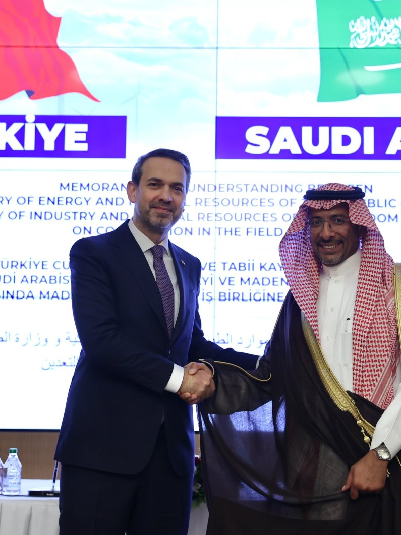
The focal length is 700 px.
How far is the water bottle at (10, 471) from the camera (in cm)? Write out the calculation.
Opposite edges: (13, 448), (11, 495)
Physical size parallel to the image plane ≈ 21.3 cm
Size in the image = √((13 − 11)² + (495 − 448)²) = 47 px
Depth = focal length × physical size / size in the image = 700 × 21.3 / 47 = 317.2 cm
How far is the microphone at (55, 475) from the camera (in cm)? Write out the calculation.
Opposite edges: (56, 461), (56, 496)
Physical size parallel to the image plane ≈ 15.4 cm
Size in the image = 496 − 461 = 35 px
Depth = focal length × physical size / size in the image = 700 × 15.4 / 35 = 308.0 cm
